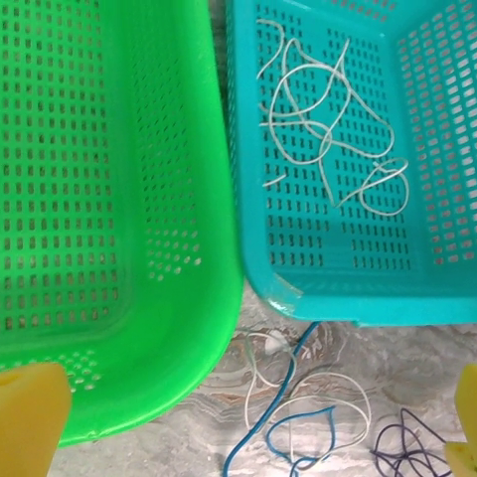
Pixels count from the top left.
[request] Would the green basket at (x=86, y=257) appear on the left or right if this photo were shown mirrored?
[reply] right
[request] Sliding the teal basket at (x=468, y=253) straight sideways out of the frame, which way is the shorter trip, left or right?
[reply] right
